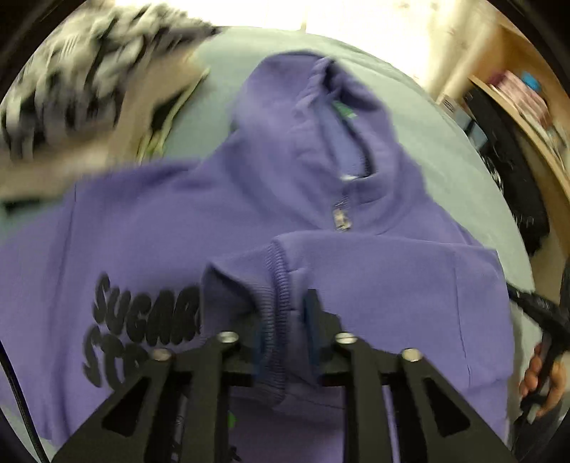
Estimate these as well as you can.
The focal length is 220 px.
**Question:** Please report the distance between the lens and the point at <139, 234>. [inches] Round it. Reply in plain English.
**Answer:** The point at <139, 234> appears at a camera distance of 5 inches.

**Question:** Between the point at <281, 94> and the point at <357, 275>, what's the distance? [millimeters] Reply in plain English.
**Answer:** The distance from the point at <281, 94> to the point at <357, 275> is 211 millimeters.

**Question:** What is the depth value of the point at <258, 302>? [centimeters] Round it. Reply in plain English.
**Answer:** From where the picture was taken, the point at <258, 302> is about 12 centimeters away.

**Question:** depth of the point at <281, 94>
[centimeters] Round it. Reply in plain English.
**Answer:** From the lens, the point at <281, 94> is about 21 centimeters away.

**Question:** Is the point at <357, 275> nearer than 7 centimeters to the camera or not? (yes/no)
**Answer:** No.

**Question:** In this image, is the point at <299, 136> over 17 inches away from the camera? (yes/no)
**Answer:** No.

